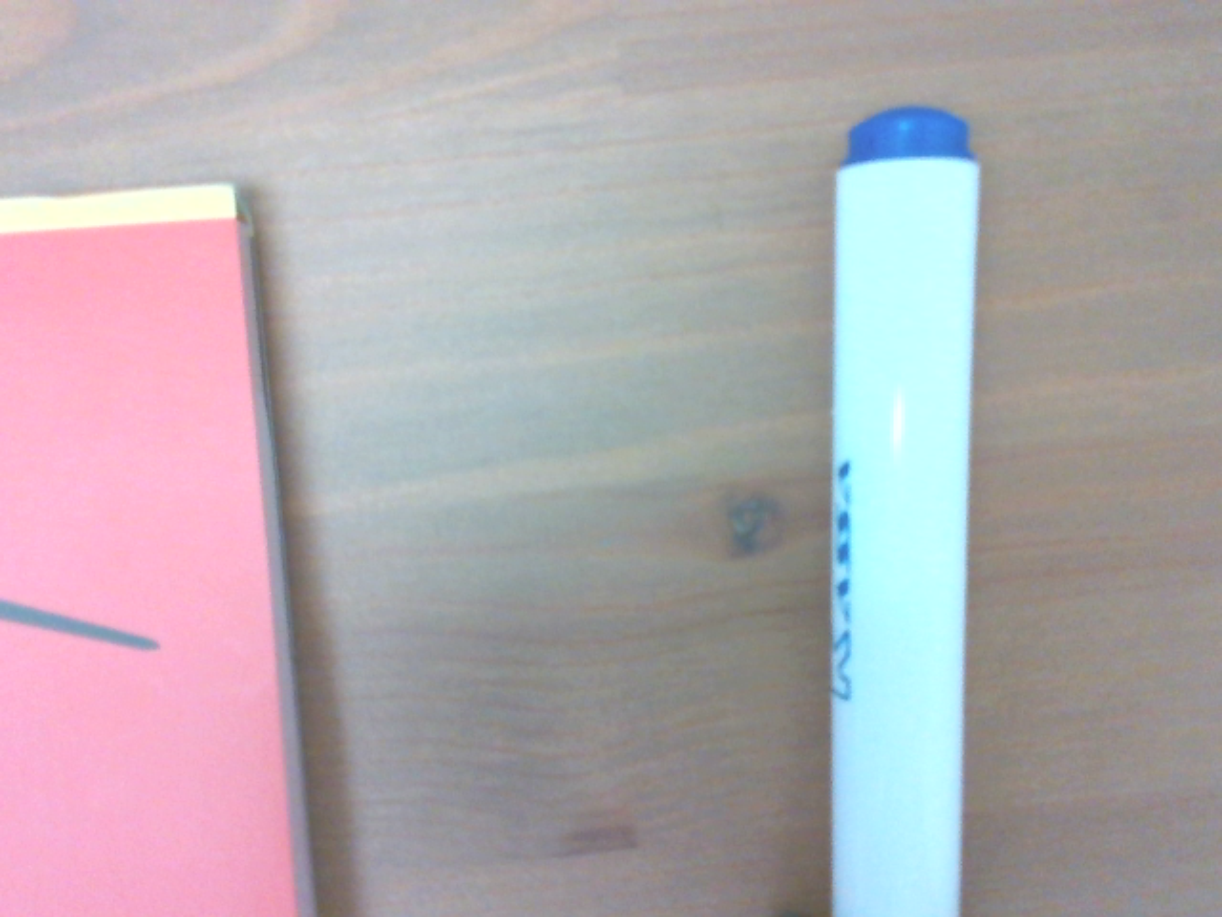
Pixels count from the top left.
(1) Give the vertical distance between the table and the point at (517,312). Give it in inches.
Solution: 0.0 inches
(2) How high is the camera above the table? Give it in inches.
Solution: 5.5 inches
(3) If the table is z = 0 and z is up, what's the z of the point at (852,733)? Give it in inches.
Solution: 0.6 inches
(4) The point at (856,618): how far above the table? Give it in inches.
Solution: 0.7 inches
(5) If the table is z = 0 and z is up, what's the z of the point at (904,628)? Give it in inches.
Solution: 0.8 inches
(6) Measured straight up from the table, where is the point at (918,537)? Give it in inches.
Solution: 0.8 inches
